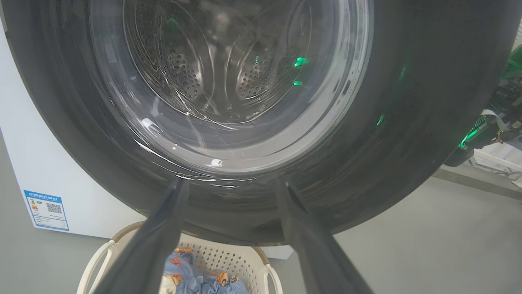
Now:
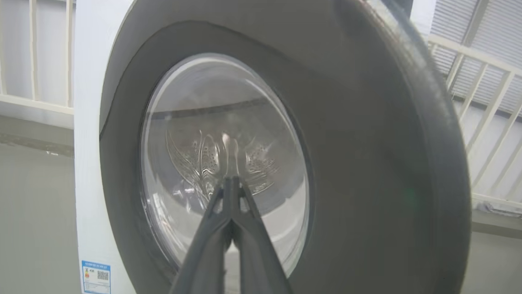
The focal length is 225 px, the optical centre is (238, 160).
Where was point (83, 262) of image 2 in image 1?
[26, 192]
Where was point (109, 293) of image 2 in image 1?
[66, 228]
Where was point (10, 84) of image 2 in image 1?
out of view
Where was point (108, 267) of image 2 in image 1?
[58, 199]
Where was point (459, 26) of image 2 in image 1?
out of view
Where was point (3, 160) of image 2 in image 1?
out of view
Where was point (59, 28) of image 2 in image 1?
out of view
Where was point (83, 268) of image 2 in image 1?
[28, 199]
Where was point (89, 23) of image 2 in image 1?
out of view
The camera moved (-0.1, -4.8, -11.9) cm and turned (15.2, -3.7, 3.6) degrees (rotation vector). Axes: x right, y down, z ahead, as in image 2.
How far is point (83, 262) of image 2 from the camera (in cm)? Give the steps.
In image 1: (26, 192)
Lens distortion: too large to triangulate
Depth by eye ≈ 51.6 cm
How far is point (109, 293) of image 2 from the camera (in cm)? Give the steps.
In image 1: (66, 228)
Lens distortion: small
Corrected for the turn = (66, 228) rotated by (-15.2, 3.7, -3.6) degrees = (74, 307)
Parallax in x = 74 − 109 = -35 px
Pixels from centre = 74 − 238 = -164 px
Depth = (focal length × move right − pixels from centre × move ahead) ÷ parallax = (225 × (-0.1) − (-164) × (-11.9)) ÷ (-35) = (-22.5 − 1951.6) ÷ (-35) = -1974.1 ÷ (-35) = 56.4 cm
